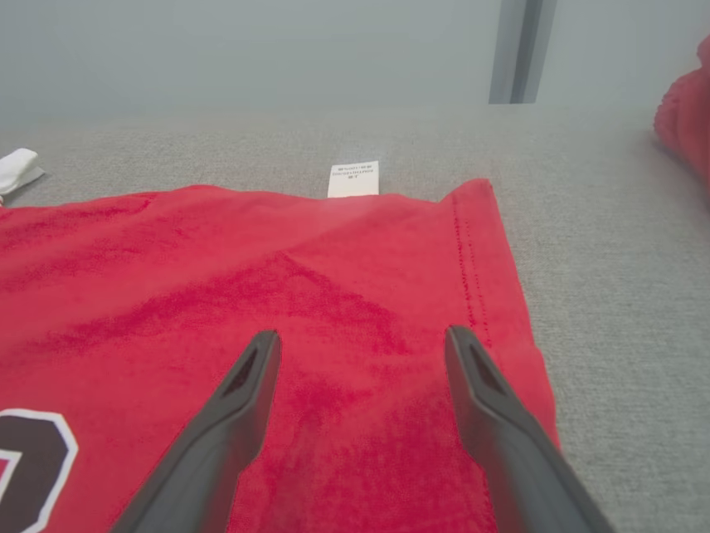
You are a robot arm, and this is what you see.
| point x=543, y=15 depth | 552 mm. |
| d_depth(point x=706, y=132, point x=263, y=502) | 118 mm. |
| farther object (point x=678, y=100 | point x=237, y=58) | Point x=237, y=58. |
